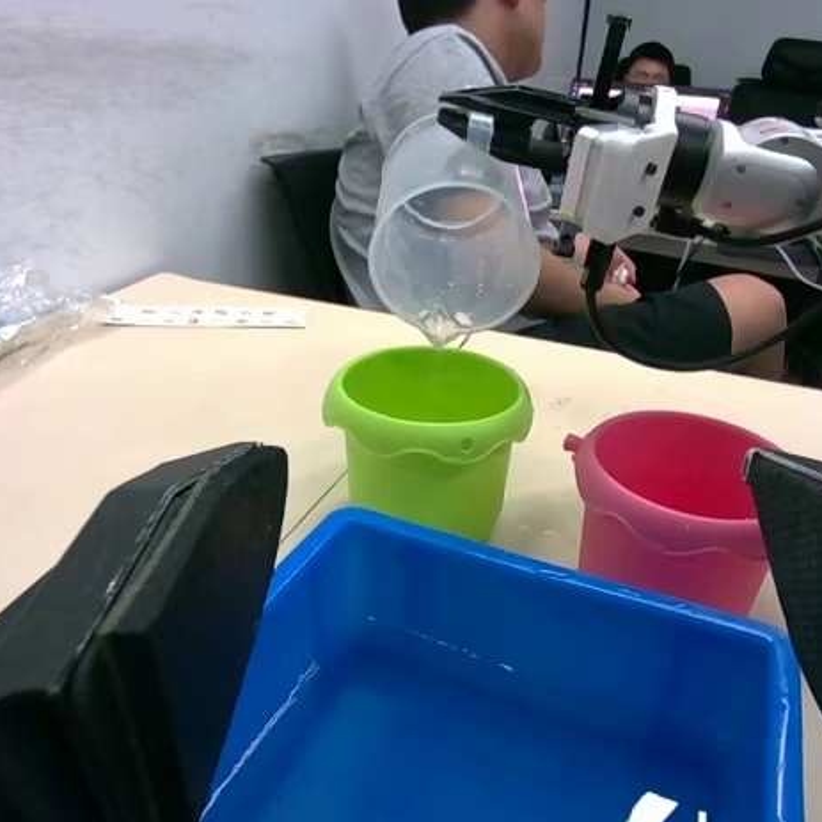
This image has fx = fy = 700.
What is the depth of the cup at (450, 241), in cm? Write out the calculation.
True size ~ 10.7 cm
Opposite edges: (380, 196), (530, 293)
Size in the image = sqrt((530 - 380)**2 + (293 - 196)**2) = 179 px
Distance from the camera = focal length * true size / size in the image = 700 * 10.7 / 179 = 41.8 cm
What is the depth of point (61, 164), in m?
0.690
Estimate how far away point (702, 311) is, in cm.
91.1
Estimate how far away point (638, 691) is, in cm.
28.2
